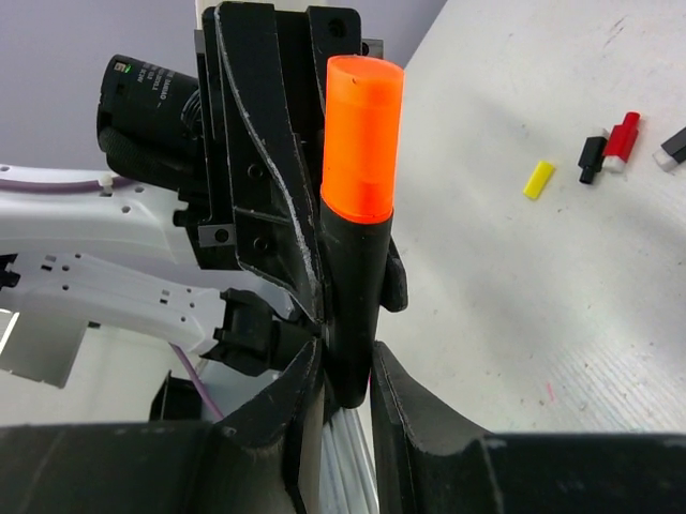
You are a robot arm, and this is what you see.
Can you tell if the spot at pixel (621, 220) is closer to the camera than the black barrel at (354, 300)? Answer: no
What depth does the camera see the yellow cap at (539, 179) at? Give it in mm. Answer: about 341 millimetres
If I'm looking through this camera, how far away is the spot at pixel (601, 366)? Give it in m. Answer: about 0.264 metres
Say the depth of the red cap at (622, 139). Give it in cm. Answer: about 28.6 centimetres
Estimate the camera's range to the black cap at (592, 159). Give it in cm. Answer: about 29.9 centimetres
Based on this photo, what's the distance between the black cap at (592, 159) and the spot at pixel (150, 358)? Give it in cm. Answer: about 194.3 centimetres
